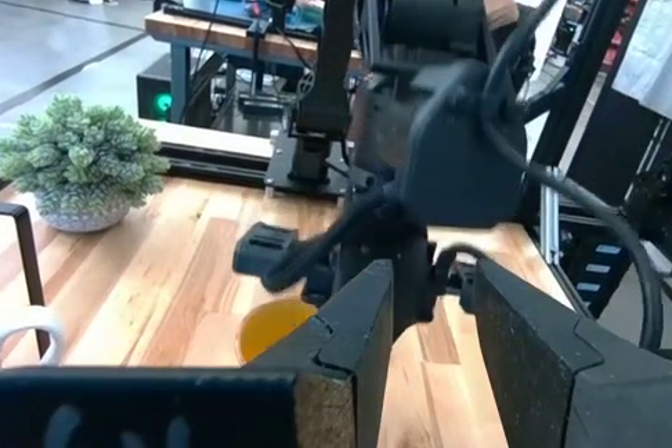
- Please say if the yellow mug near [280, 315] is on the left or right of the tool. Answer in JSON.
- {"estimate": "left"}
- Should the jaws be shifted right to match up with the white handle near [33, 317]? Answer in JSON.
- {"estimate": false}
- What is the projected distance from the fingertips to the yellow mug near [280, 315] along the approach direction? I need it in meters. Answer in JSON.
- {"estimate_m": 0.216}
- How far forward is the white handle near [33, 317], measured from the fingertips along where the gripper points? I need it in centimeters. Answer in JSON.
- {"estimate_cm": 10.5}
